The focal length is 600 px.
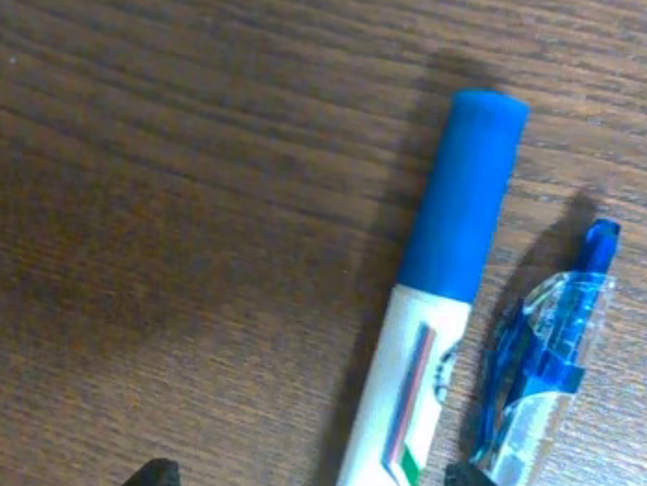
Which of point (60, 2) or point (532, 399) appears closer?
point (532, 399)

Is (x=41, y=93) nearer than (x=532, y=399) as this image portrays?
No

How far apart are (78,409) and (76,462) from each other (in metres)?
0.013

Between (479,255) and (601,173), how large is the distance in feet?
0.100

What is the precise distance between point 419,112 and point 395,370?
0.173 feet

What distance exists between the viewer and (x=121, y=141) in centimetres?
13.3

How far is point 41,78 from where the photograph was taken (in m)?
0.135

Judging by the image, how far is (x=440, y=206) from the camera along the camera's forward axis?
117 millimetres

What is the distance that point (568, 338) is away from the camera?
114 mm

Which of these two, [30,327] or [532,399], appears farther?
[30,327]

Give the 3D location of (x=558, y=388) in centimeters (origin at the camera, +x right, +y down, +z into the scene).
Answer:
(4.5, 2.8, 11.3)

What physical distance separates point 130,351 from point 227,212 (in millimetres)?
38

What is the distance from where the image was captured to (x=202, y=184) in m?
0.131

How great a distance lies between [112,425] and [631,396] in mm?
111

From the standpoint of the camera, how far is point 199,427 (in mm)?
131

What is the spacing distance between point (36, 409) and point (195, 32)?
3.64 inches

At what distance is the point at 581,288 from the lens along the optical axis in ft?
0.375

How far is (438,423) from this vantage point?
0.411 ft

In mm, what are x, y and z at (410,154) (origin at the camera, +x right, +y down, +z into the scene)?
(18, -18, 126)

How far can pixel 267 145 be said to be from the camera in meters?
0.129

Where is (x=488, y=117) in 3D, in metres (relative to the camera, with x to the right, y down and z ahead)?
(0.031, -0.023, 0.114)
